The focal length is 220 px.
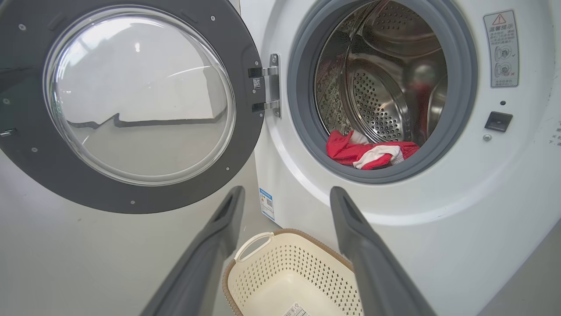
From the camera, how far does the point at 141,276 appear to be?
569mm

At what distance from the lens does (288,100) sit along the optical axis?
1.561 feet

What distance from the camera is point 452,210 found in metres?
0.302

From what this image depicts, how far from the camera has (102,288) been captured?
0.537 metres

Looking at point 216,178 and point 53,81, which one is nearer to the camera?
point 53,81

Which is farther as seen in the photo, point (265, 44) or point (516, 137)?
point (265, 44)

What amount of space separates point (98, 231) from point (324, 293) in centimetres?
74.5

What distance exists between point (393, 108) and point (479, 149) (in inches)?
17.22

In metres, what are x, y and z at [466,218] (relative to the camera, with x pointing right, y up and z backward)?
(0.256, -0.062, -0.287)

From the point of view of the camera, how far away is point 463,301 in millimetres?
334

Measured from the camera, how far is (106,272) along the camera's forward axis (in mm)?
578

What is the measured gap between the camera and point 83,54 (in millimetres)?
291

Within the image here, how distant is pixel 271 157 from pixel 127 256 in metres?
0.520

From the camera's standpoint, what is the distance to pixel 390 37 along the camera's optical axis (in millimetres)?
582

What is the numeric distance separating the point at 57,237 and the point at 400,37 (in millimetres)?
1176

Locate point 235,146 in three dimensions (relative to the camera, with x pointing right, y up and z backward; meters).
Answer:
(-0.101, 0.060, -0.479)

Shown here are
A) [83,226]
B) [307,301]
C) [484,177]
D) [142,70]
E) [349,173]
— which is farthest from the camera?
[83,226]

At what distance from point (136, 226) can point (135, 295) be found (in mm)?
277

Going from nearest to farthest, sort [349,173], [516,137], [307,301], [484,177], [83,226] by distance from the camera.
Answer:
[516,137] → [484,177] → [349,173] → [307,301] → [83,226]

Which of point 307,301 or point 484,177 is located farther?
point 307,301

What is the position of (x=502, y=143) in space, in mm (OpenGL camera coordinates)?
(262, 35, -244)

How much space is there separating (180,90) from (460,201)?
47.5 centimetres

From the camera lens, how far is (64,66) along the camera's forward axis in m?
0.285
